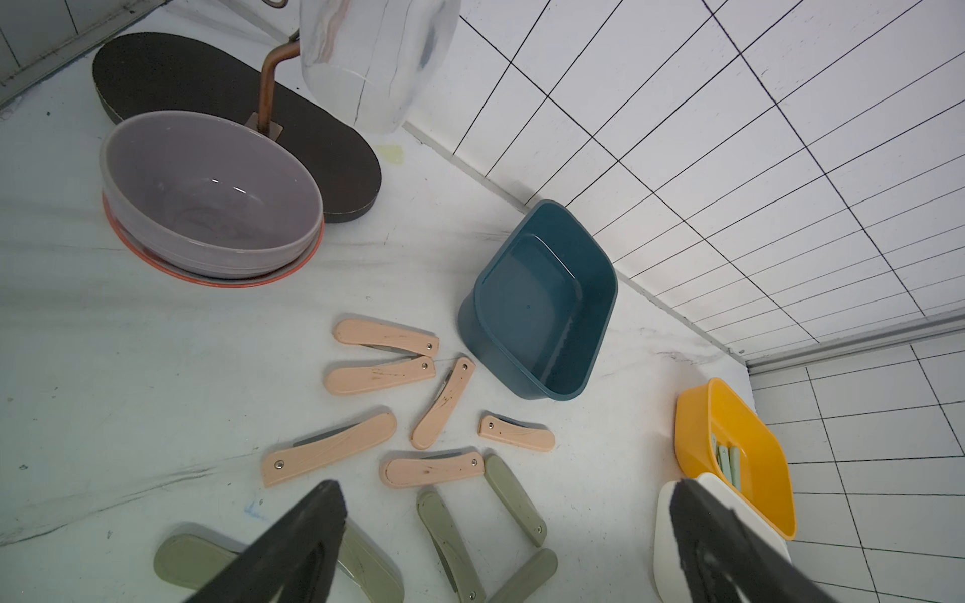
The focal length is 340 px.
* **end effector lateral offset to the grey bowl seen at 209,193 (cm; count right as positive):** -21.6
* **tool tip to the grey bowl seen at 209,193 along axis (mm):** 197
